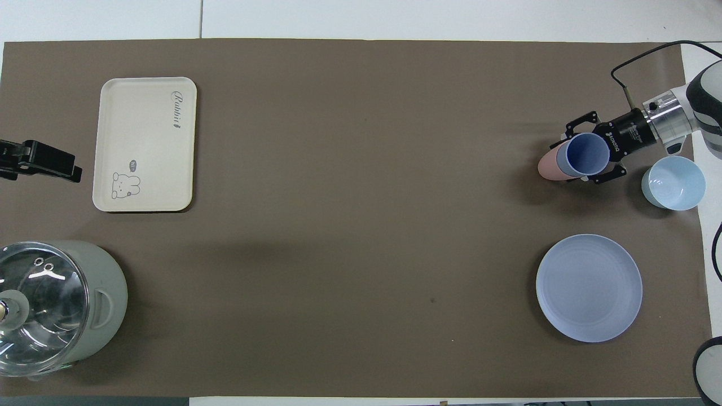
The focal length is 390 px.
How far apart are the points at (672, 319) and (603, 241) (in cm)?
22.4
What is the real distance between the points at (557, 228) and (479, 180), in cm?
19.9
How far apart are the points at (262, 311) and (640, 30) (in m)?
1.09
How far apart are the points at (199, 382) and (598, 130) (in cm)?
95.9
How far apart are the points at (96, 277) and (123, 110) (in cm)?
38.5
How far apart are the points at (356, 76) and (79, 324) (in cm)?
73.9
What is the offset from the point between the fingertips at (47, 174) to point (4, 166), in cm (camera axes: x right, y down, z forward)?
2.0, -0.3, -8.5
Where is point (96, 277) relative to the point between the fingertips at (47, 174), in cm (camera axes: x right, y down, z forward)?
-7.1, 18.0, 20.3
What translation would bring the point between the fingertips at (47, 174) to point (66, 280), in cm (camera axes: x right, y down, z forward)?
-11.6, 18.4, 18.8
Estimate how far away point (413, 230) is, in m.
0.85
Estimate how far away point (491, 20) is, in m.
0.91
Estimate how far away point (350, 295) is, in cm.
83.8
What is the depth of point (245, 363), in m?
0.82
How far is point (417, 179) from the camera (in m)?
0.87
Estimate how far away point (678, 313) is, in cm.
83.5
